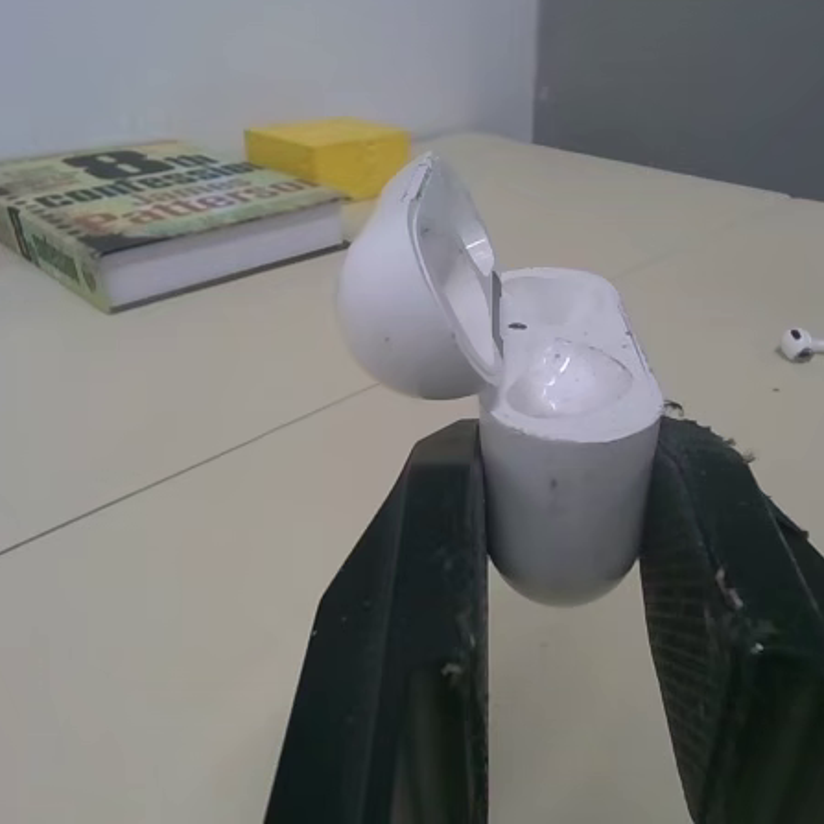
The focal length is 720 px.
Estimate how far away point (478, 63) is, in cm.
86.0
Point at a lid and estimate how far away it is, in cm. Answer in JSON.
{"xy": [419, 281], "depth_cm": 7.5}
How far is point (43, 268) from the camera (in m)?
0.434
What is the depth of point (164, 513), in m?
0.241
